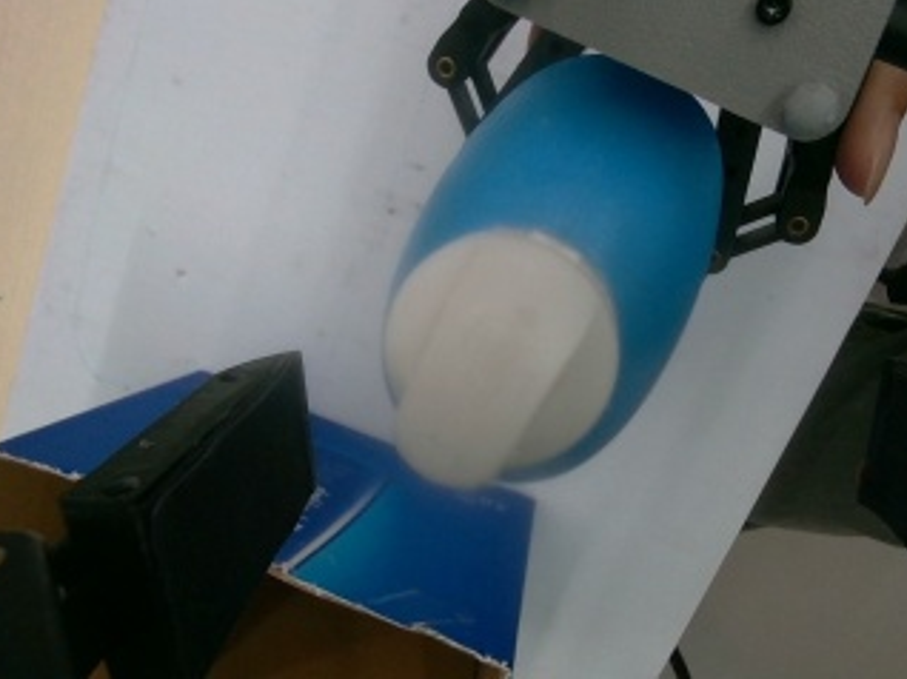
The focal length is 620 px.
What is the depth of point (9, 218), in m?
0.428
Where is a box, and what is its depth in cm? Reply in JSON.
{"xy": [389, 594], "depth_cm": 27.8}
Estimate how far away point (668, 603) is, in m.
0.435
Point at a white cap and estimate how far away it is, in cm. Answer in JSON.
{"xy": [503, 326], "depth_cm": 8.3}
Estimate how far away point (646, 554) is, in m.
0.429
